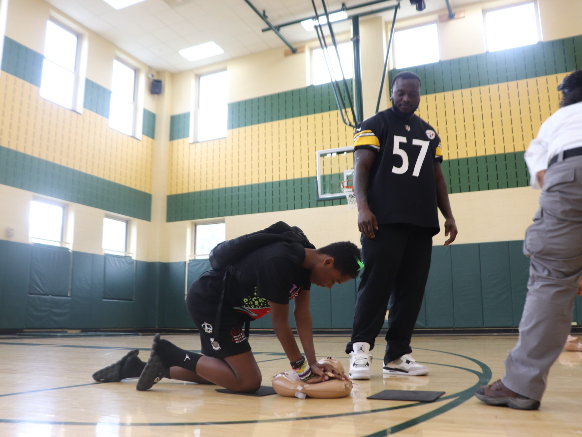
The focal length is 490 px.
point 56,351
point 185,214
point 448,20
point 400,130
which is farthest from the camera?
point 185,214

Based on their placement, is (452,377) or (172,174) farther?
(172,174)

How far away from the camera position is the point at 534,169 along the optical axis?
5.93 ft

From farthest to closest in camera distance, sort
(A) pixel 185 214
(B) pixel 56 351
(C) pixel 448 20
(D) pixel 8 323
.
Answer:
(A) pixel 185 214 → (C) pixel 448 20 → (D) pixel 8 323 → (B) pixel 56 351

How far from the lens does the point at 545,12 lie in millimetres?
8797

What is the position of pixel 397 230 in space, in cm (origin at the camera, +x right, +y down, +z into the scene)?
(59, 6, 274)

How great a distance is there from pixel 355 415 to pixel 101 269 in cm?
899

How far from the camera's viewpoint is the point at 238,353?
7.68 feet

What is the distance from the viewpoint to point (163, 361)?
95.0 inches

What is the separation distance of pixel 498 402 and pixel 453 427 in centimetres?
37

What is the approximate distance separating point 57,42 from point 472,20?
7.89 m

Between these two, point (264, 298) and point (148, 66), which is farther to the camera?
point (148, 66)

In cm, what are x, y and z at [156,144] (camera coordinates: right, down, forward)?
(-316, -174, 1149)

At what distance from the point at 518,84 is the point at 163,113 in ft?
24.7

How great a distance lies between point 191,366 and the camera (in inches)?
94.6

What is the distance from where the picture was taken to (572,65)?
8.51 meters

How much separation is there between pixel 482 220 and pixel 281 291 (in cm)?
741

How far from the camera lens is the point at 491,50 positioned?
917cm

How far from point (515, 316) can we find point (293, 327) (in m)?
4.11

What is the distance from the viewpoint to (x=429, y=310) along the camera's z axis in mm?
8704

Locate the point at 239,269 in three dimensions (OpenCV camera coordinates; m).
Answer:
(-0.23, 0.23, 2.25)

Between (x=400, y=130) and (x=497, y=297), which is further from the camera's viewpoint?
(x=497, y=297)

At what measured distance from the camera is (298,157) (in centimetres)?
1014
